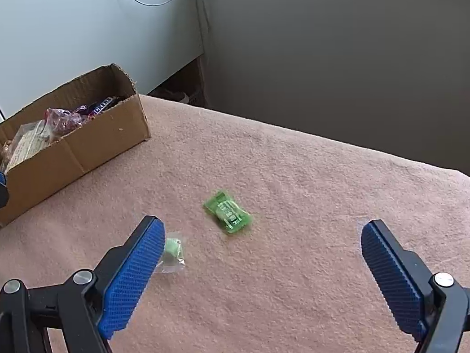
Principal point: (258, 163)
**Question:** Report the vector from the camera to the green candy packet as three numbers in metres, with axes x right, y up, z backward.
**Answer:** (-0.029, -0.061, -0.242)

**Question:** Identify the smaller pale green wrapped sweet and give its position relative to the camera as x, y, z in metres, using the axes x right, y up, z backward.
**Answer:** (-0.072, -0.087, -0.210)

